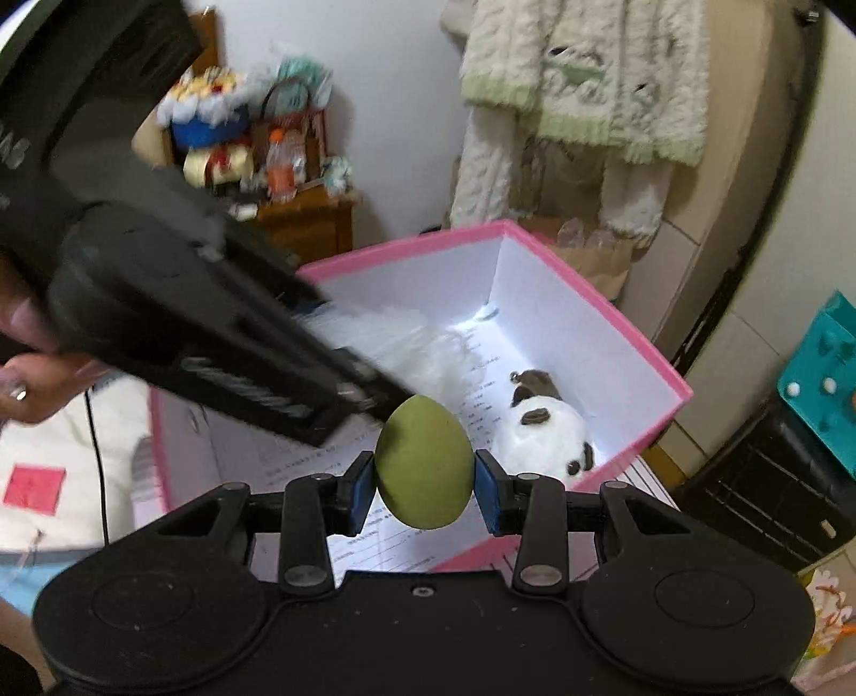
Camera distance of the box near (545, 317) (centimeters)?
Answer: Looks like 31.3 centimeters.
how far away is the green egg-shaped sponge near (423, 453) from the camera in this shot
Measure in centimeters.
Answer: Looks like 12.6 centimeters.
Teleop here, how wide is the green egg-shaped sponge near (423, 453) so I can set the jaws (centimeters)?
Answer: It's about 3.3 centimeters across.
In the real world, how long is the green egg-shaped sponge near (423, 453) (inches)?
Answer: Approximately 1.8 inches.
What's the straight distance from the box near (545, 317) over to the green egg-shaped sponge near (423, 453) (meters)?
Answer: Estimated: 0.223 meters.
